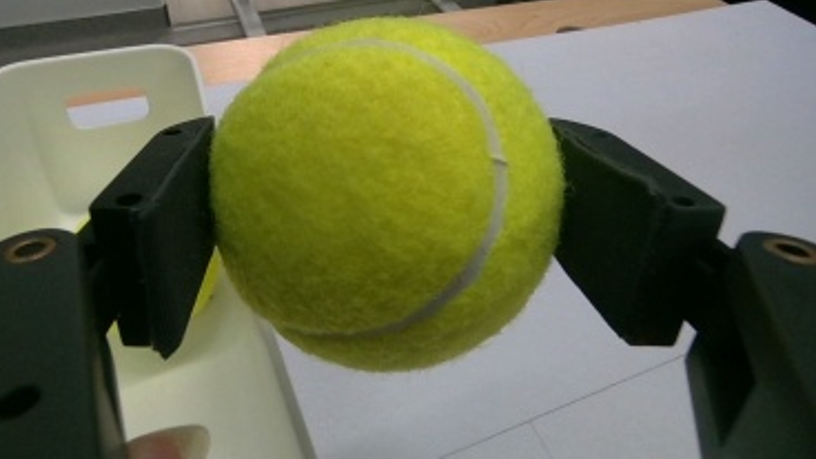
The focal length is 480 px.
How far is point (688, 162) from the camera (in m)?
0.360
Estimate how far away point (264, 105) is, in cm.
8.9
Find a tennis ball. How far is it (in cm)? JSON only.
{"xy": [389, 176], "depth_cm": 7.9}
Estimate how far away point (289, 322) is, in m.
0.091
